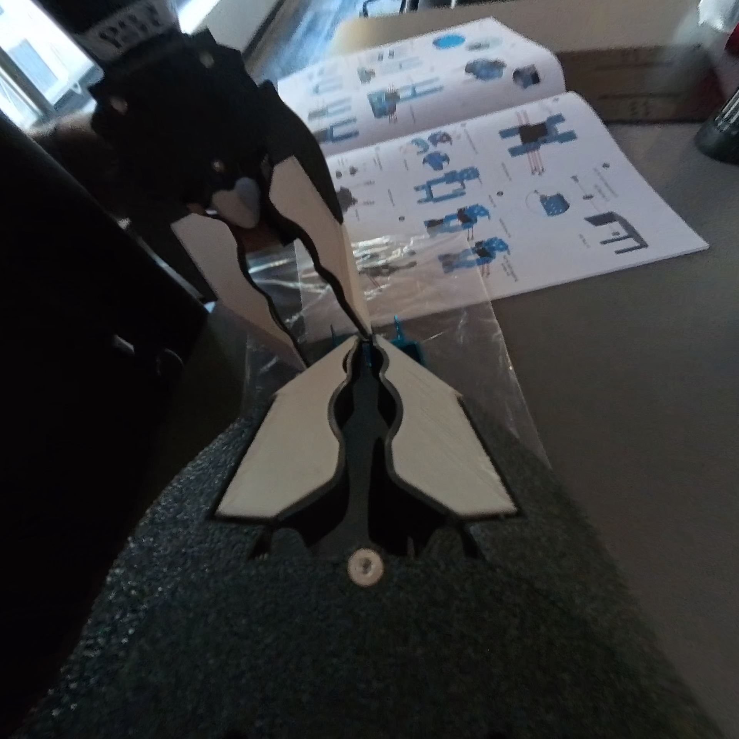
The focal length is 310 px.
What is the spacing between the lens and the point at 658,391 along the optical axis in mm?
178

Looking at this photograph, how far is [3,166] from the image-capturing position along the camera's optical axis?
0.475 feet

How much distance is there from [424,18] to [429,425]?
0.605m

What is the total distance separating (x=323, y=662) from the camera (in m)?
0.042

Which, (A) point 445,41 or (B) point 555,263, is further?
(A) point 445,41

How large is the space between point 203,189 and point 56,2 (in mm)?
68

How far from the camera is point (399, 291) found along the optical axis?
232 millimetres

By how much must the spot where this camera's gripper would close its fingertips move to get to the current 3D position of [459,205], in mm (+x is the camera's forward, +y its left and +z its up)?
(111, -77, 124)

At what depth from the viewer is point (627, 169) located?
0.255 meters

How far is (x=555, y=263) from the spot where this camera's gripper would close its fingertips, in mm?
167

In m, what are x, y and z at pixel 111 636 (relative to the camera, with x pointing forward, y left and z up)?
(0.047, 0.039, -0.041)

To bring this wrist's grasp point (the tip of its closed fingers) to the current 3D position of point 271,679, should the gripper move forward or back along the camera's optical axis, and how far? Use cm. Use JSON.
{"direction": "back", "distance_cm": 11.2}

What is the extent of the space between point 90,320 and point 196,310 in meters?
0.074

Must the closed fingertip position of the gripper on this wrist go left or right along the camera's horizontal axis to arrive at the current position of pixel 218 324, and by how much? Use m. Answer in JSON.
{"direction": "left", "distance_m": 0.117}

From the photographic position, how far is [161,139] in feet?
0.468

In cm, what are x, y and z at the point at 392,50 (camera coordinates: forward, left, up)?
(39.1, -2.8, 40.2)

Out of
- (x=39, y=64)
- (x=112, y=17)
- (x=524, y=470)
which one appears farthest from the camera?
(x=39, y=64)

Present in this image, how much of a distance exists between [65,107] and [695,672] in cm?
226.8

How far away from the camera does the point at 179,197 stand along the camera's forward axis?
0.151 m

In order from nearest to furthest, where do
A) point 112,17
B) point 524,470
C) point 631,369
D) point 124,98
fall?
point 524,470 < point 112,17 < point 124,98 < point 631,369

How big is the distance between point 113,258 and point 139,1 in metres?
0.131

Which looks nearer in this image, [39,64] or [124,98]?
[124,98]

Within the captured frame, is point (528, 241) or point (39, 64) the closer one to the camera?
point (528, 241)

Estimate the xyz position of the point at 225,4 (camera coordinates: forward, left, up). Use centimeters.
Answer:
(192.0, 89.0, 225.8)

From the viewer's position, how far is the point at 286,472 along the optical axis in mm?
72

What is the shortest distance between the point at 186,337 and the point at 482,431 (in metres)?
0.233

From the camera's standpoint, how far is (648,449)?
6.55 inches
